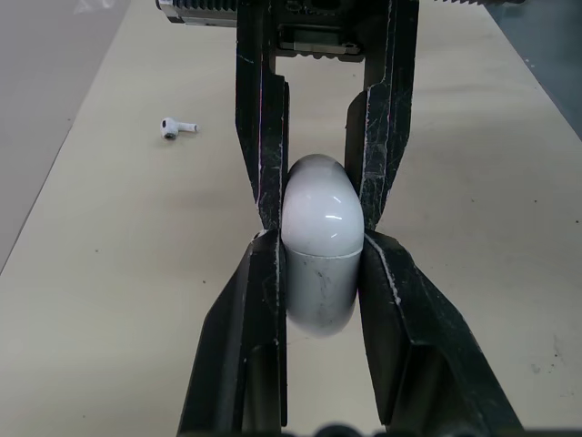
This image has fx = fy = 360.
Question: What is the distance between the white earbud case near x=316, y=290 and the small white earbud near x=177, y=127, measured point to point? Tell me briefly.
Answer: Around 23.8 centimeters, point to point.

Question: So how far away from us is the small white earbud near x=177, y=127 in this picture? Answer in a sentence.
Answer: Its depth is about 28.0 centimeters.

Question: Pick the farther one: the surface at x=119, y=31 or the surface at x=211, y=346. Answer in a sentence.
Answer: It would be the surface at x=119, y=31.

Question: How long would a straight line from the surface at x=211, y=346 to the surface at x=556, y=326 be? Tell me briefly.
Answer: About 17.7 centimeters, straight-line.

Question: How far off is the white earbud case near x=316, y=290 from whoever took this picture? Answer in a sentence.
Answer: I'd say 8.1 centimeters.

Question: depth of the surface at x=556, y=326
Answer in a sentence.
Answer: That's 16.7 centimeters.

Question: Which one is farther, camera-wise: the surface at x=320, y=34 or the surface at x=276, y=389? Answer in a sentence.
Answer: The surface at x=320, y=34 sits farther back.

